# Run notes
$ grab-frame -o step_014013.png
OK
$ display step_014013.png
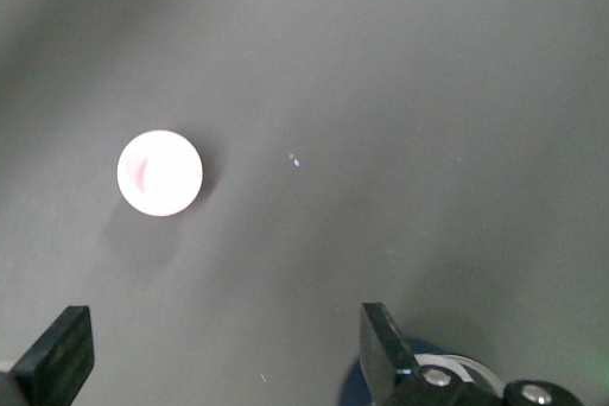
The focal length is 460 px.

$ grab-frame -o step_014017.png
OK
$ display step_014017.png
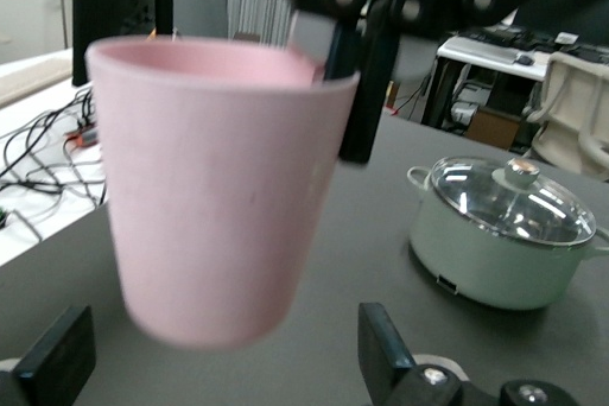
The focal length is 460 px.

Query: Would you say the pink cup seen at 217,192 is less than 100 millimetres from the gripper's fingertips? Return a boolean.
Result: true
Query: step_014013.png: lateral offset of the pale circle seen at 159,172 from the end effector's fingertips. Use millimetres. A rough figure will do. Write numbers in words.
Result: ninety-three millimetres to the left
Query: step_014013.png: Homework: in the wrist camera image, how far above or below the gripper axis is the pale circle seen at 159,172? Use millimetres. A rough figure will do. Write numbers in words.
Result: twenty-one millimetres up
